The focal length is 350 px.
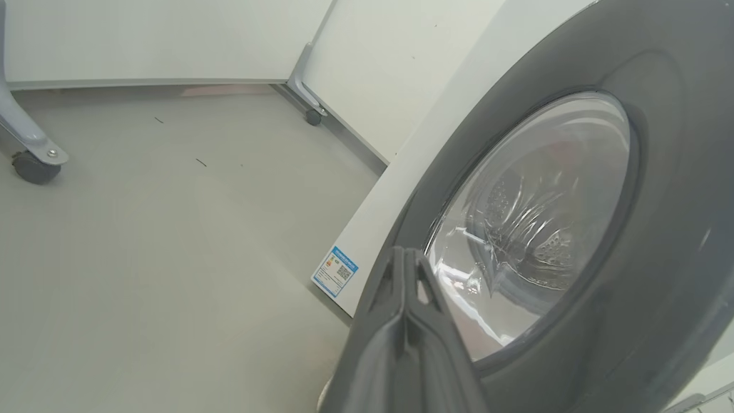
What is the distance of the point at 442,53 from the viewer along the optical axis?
3.464ft

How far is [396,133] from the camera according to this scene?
1.20 meters

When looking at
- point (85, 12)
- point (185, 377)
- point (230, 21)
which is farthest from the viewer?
point (230, 21)

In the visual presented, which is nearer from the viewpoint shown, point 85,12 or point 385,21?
point 85,12

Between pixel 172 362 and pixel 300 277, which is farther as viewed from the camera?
pixel 300 277

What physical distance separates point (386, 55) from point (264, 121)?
0.44m

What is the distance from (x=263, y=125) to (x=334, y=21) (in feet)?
1.43

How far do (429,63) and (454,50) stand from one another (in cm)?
8.3

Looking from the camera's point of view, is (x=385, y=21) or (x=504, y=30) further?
(x=385, y=21)

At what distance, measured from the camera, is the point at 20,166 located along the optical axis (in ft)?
1.92

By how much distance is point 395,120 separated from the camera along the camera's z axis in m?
1.19

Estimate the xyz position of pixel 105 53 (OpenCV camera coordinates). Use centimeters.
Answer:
(-54.9, -32.3, 77.4)

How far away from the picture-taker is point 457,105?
1.673 ft

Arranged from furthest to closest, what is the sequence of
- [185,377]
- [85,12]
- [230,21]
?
[230,21] > [85,12] > [185,377]

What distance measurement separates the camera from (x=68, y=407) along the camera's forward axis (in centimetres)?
36.4

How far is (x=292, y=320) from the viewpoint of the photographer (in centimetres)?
63.3

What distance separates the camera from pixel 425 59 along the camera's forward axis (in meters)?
1.08

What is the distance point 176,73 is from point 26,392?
2.645 feet

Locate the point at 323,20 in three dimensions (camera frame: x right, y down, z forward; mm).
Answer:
(-143, -629, 1210)

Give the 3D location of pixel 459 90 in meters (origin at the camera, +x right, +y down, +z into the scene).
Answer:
(0.136, -0.170, 0.505)

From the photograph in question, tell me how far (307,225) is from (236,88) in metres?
0.59

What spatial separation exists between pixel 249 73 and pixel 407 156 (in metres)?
0.79

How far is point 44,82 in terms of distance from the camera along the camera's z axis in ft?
2.32
